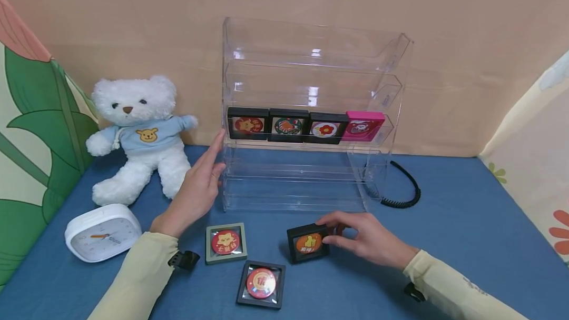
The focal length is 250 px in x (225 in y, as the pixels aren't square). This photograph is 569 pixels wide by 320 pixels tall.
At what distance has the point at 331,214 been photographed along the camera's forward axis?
421mm

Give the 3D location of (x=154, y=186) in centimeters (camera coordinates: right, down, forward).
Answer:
(-27.6, 6.3, 53.2)

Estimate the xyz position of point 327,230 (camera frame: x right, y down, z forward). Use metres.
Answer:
(0.077, 0.141, 0.457)

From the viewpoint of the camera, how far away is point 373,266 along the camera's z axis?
0.470 m

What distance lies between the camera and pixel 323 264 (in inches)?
18.20

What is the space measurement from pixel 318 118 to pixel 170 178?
0.318m

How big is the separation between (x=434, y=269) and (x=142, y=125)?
579 millimetres

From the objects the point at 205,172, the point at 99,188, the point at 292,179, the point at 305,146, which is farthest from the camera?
the point at 305,146

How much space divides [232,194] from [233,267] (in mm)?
165

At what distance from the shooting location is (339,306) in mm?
420

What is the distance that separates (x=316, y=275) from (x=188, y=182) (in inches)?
11.25

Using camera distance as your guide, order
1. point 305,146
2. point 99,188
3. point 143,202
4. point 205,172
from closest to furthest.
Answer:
point 205,172
point 99,188
point 143,202
point 305,146

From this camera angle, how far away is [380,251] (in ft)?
1.287

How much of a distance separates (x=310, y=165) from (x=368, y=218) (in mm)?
248

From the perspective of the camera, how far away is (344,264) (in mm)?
468

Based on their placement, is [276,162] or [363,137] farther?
[276,162]

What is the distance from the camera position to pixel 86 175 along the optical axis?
1.788 feet

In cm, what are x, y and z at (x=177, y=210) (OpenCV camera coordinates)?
(-16.0, 8.3, 37.5)

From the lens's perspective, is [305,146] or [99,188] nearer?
[99,188]

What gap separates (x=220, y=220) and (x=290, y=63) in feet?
1.226

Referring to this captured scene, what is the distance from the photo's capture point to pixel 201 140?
24.50 inches

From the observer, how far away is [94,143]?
489 mm
